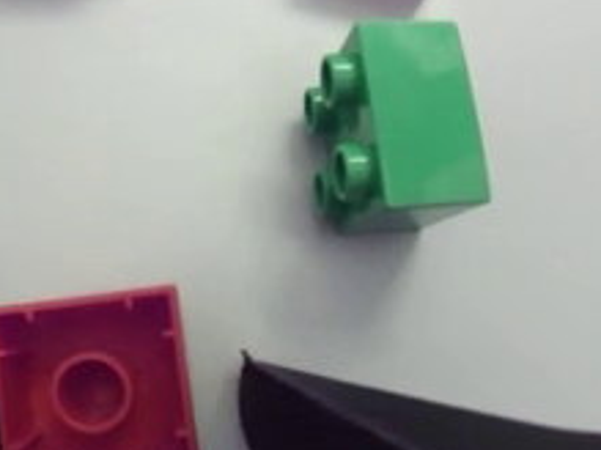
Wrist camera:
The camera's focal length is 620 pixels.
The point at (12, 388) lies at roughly 3.6 in from the camera.
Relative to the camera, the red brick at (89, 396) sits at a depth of 3.7 in.
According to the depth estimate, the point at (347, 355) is 4.8 in from the camera.
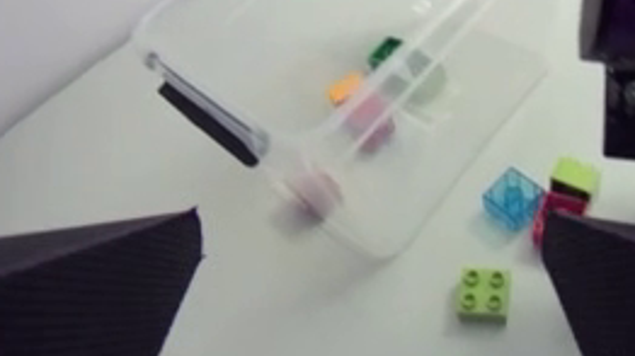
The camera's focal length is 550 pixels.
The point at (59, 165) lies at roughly 22.8 in from the camera.
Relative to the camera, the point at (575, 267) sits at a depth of 3.7 in.
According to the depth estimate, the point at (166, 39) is 13.9 in from the camera.
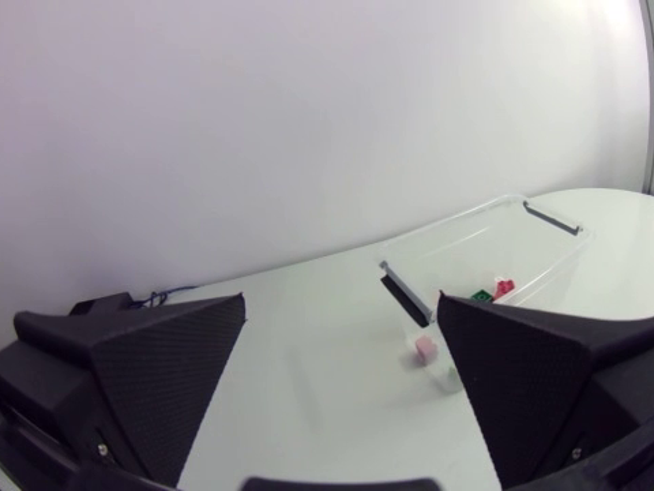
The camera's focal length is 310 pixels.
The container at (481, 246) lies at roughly 18.3 in from the camera.
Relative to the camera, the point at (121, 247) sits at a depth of 27.0 in.
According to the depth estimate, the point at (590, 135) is 27.9 in from the camera.
